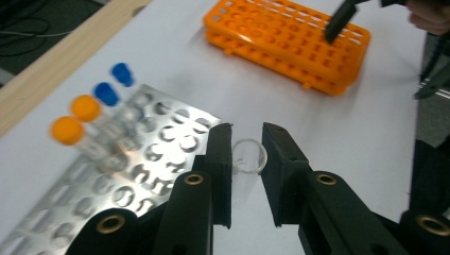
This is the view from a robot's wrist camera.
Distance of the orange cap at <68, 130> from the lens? ~17.1 centimeters
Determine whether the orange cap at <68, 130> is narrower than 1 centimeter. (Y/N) N
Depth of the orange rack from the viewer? ~34.7 centimeters
